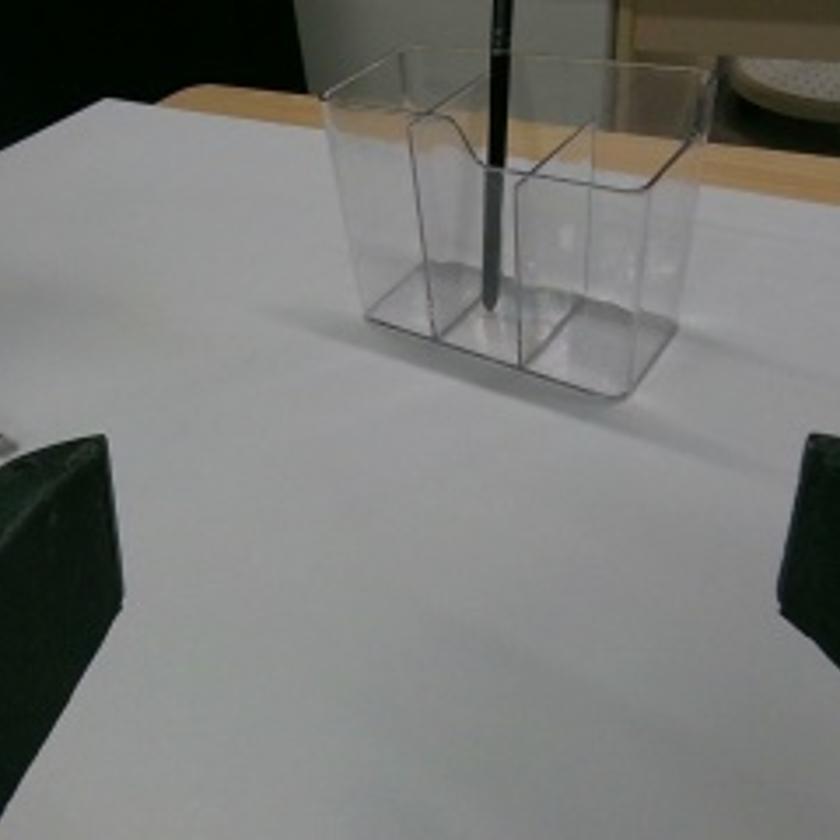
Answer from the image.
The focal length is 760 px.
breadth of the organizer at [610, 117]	5.1 in
